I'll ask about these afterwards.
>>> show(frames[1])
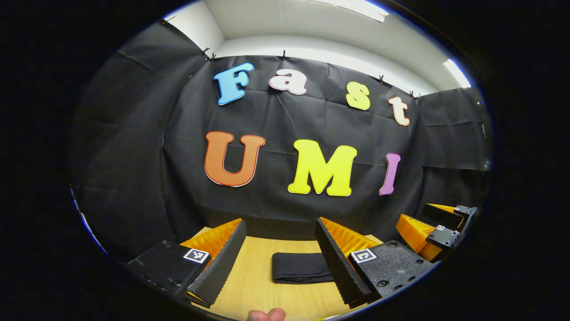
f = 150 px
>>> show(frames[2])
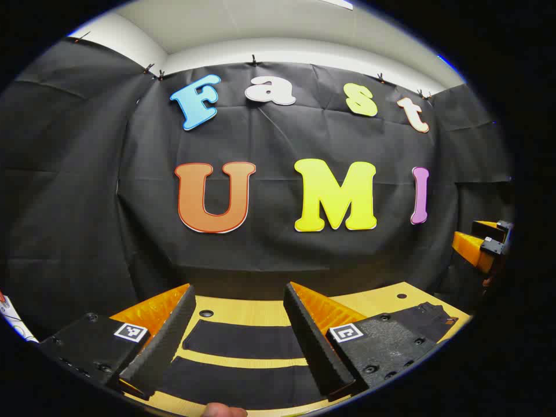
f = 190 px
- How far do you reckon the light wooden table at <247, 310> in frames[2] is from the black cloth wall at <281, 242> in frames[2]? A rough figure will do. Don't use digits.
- thirty-one centimetres
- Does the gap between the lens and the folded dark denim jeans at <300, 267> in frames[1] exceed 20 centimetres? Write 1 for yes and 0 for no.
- 1
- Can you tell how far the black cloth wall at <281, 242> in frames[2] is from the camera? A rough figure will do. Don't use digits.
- sixty-four centimetres
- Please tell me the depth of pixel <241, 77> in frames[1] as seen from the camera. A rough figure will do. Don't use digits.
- seventy-three centimetres
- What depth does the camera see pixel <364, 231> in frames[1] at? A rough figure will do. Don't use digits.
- seventy-two centimetres
